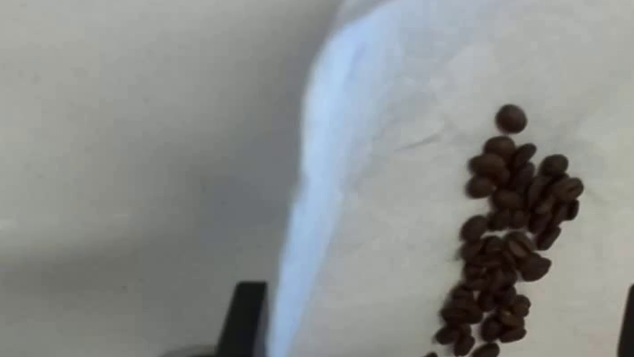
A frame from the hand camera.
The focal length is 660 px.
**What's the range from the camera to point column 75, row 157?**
approximately 18.0 centimetres

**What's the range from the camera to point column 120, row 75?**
approximately 17.5 centimetres

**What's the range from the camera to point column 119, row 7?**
approximately 16.8 centimetres

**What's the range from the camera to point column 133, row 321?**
approximately 20.6 centimetres

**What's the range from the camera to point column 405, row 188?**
approximately 21.3 centimetres

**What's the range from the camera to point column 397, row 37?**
approximately 19.1 centimetres

